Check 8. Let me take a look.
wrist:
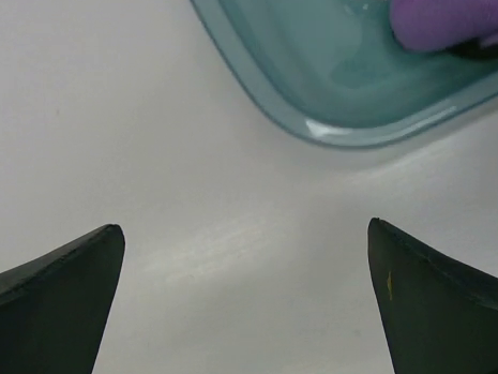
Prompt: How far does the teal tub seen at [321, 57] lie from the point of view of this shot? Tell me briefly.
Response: 31.6 cm.

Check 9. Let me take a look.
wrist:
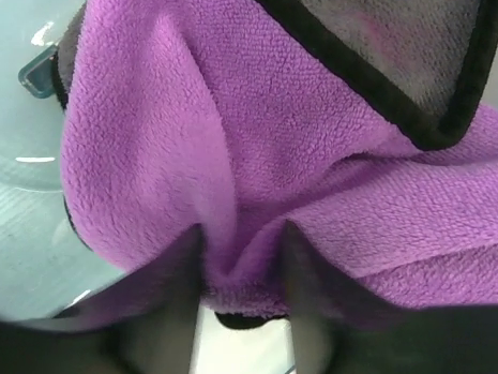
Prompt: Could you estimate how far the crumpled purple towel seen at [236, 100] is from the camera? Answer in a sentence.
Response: It's about 14.3 cm away.

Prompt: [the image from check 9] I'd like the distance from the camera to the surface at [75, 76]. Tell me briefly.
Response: Estimated at 13.5 cm.

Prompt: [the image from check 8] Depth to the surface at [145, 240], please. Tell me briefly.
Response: 34.9 cm or so.

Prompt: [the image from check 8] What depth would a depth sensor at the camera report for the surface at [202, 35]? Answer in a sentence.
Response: The camera is 34.7 cm from the surface at [202, 35].

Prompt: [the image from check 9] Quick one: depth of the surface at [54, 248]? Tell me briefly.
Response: Around 18.6 cm.

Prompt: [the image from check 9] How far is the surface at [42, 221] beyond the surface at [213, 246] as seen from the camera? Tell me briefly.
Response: Something like 4.7 cm.

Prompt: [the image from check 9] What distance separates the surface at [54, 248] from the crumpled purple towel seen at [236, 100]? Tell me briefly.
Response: Just about 10.7 cm.

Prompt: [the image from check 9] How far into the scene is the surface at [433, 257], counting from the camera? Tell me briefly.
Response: 13.3 cm from the camera.

